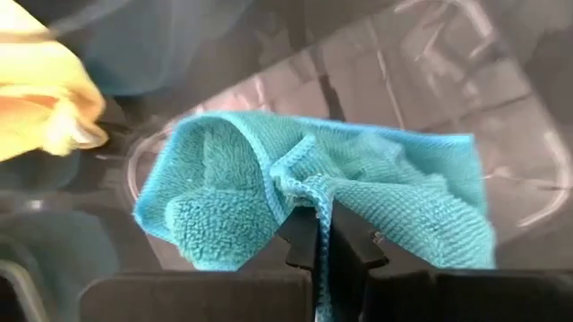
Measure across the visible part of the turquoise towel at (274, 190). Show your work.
Actual span ≈ 15.6 cm
Opposite edges: (141, 191), (482, 189)
Span in the image = √((482 - 141)² + (191 - 189)²) = 341 px
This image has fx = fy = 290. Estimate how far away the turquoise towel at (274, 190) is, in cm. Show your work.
Depth = focal length × actual span / span in the image = 290 × 15.6 / 341 = 13.3 cm
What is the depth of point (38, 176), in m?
0.167
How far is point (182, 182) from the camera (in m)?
0.133
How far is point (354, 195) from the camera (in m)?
0.100
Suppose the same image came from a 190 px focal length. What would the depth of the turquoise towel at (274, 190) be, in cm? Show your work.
Depth = focal length × actual span / span in the image = 190 × 15.6 / 341 = 8.7 cm
